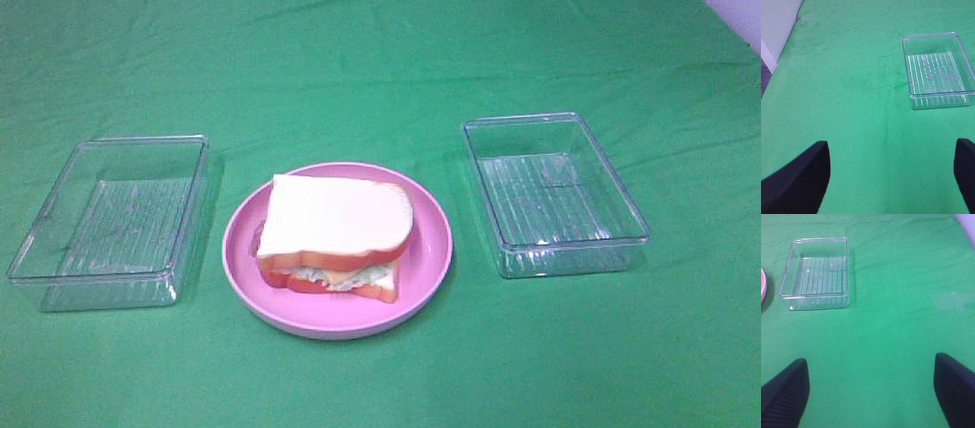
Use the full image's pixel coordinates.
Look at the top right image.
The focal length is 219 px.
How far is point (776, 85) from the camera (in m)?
0.509
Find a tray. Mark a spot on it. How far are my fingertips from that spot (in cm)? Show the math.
Where the fingertips would meet: pixel (890, 155), depth ≈ 12.1 cm
Tray: pixel (972, 80), depth ≈ 43.6 cm
Ahead = object depth - fingertip depth = 43.6 - 12.1 = 31.5 cm
Right of the fingertips ≈ 16.1 cm
Down from the fingertips ≈ -6.5 cm
Straight-line distance = sqrt(ahead^2 + right^2 + down^2) = sqrt(31.5^2 + 16.1^2 + (-6.5)^2) = 36.0 cm
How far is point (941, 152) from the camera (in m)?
0.381
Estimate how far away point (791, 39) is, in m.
0.623
